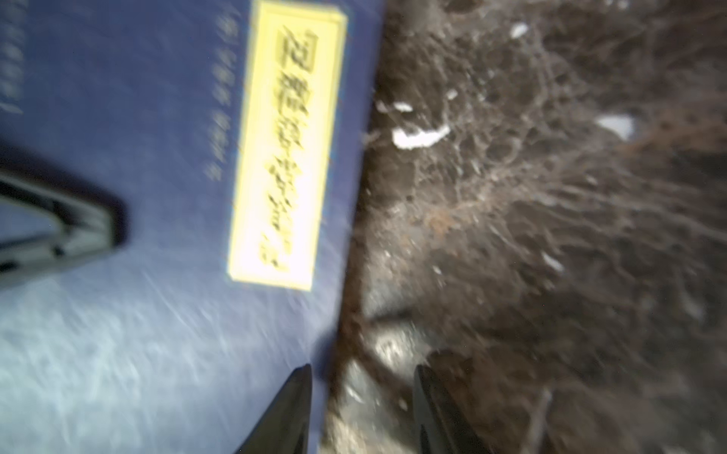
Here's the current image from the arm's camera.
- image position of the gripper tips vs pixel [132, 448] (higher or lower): higher
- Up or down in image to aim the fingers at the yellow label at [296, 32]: up
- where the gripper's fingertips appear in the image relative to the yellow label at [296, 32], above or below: below
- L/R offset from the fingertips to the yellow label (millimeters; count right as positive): -19
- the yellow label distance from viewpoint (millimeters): 83
